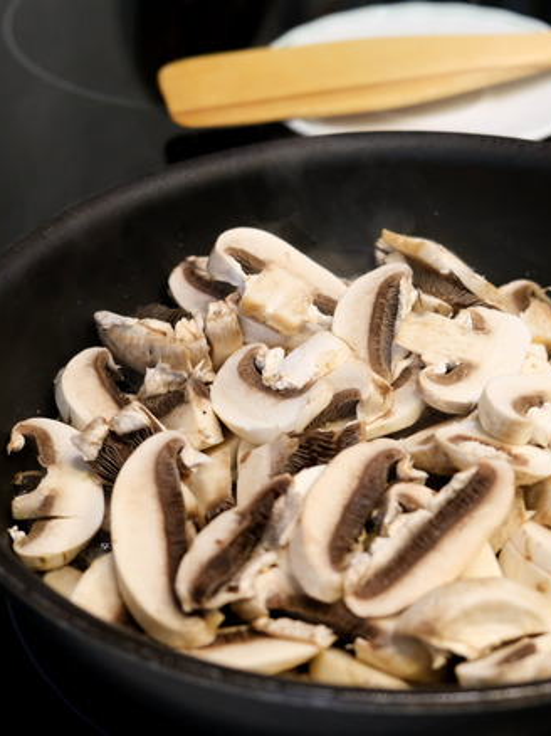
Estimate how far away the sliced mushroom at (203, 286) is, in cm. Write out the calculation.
Edge pixels: (183, 259), (220, 300)
True span ≈ 2.0 cm
Apparent span = sqrt((220 - 183)^2 + (300 - 259)^2) = 55 px
Focal length ≈ 2340 px
Depth = focal length * true span / apparent span = 2340 * 2.0 / 55 = 85.1 cm
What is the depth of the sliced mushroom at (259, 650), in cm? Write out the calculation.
Edge pixels: (187, 653), (317, 654)
True span ≈ 3.9 cm
Apparent span = sqrt((317 - 187)^2 + (654 - 653)^2) = 130 px
Depth = focal length * true span / apparent span = 2340 * 3.9 / 130 = 70.2 cm
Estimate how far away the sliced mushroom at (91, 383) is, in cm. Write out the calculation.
Edge pixels: (80, 351), (108, 420)
True span ≈ 2.5 cm
Apparent span = sqrt((108 - 80)^2 + (420 - 351)^2) = 74 px
Depth = focal length * true span / apparent span = 2340 * 2.5 / 74 = 79.1 cm
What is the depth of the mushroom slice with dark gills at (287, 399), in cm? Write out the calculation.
Edge pixels: (217, 415), (380, 377)
True span ≈ 5.6 cm
Apparent span = sqrt((380 - 217)^2 + (415 - 377)^2) = 167 px
Depth = focal length * true span / apparent span = 2340 * 5.6 / 167 = 78.5 cm
